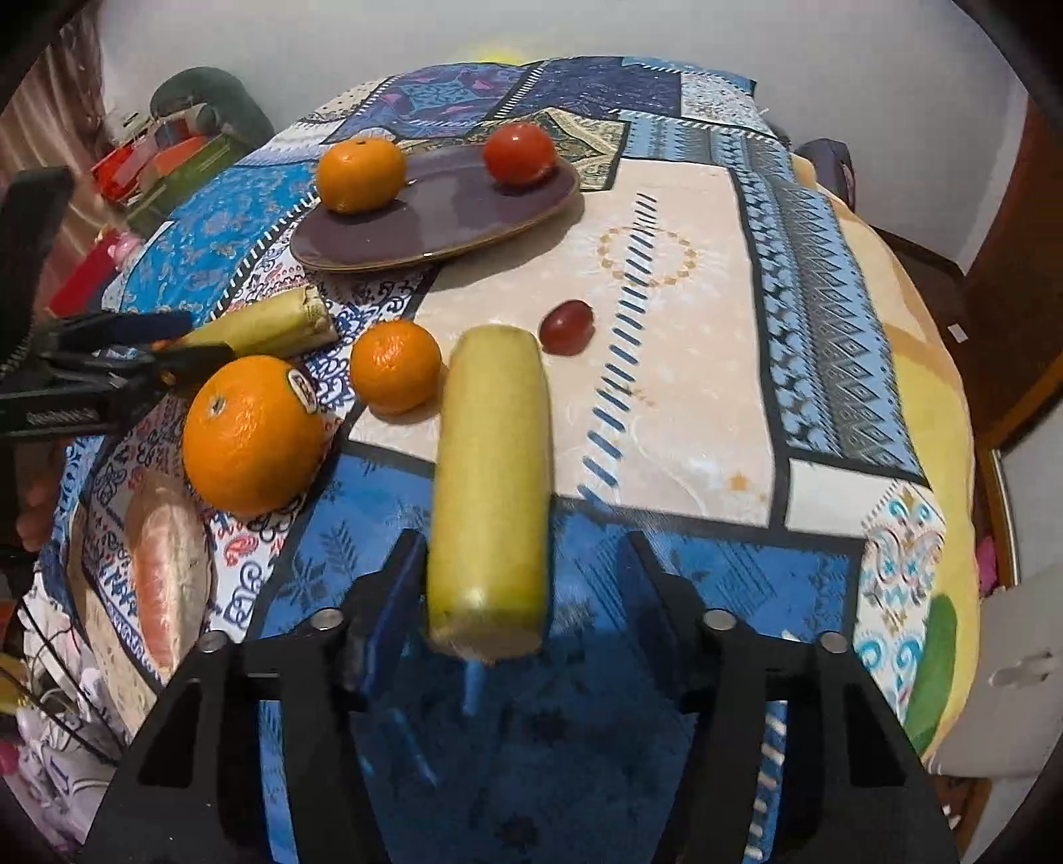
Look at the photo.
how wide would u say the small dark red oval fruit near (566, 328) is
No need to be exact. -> about 2 centimetres
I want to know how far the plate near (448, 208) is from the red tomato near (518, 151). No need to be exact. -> about 6 centimetres
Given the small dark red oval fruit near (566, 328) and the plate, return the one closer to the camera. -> the small dark red oval fruit
